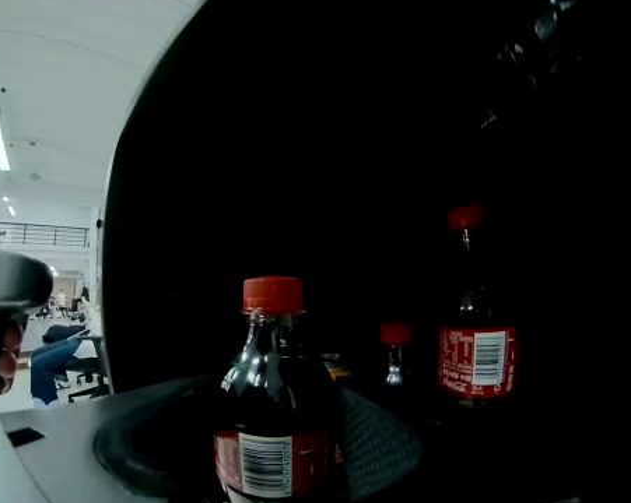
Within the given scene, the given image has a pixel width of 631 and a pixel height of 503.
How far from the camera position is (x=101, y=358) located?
3.079 feet

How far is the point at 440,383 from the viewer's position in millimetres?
150

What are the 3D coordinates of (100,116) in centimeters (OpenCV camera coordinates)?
(-227.4, -163.4, 143.0)

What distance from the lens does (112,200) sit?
143 millimetres

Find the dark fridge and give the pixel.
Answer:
(549,113)

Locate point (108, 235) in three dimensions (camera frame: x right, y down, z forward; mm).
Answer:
(-181, -20, 135)

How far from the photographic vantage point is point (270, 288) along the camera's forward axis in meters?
0.094

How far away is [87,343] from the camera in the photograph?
0.883 metres

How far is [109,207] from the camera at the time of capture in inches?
5.50

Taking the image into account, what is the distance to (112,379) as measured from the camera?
0.367 ft

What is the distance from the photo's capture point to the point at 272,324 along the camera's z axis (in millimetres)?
89

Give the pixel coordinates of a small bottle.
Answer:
(395, 358)

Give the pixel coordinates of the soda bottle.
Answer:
(272, 400)
